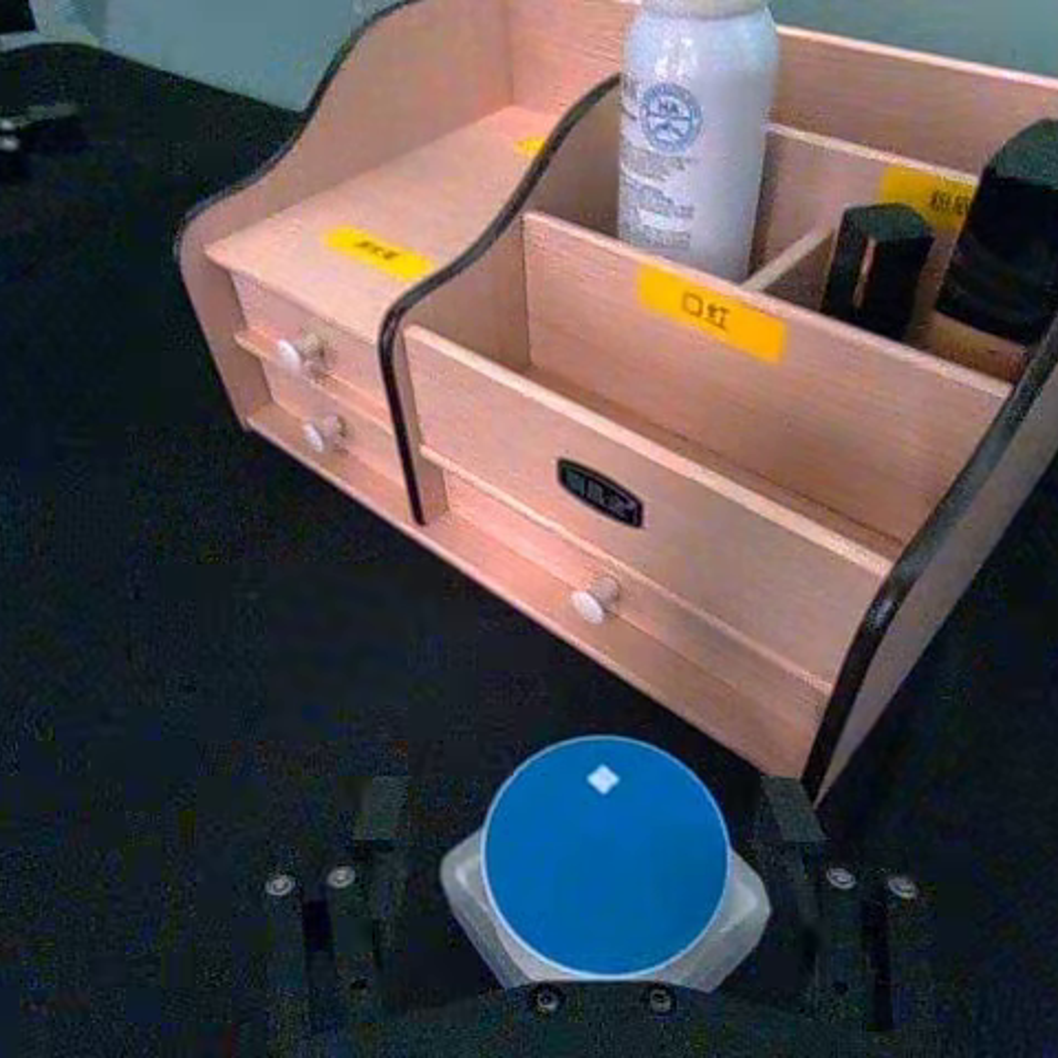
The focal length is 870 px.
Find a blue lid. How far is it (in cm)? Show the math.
Position in the image: (605, 832)
Opposite edges: (483, 856), (728, 856)
Apparent span = 728 - 483 = 245 px
True span ~ 5.1 cm
Depth = focal length * true span / apparent span = 870 * 5.1 / 245 = 18.1 cm
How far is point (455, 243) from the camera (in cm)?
31.5
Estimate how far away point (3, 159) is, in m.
0.334
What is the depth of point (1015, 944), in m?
0.218
